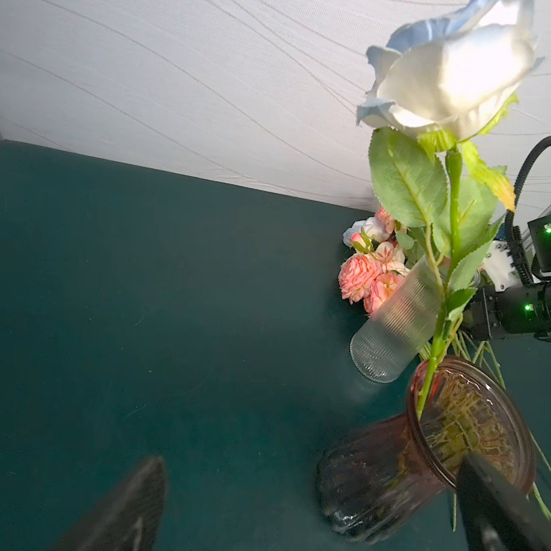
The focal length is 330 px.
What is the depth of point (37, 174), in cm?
51.7
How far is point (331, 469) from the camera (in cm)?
35.0
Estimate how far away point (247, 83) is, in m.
0.53
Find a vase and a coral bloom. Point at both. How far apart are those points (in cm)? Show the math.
Vase: pixel (392, 464), depth: about 26.6 cm
Coral bloom: pixel (360, 269), depth: about 51.4 cm
Offset in the image plane: about 16.0 cm
Depth offset = 51.4 - 26.6 = 24.8 cm
Straight-line distance = sqrt(offset in the image plane^2 + depth offset^2) = sqrt(16.0^2 + 24.8^2) = 29.5 cm
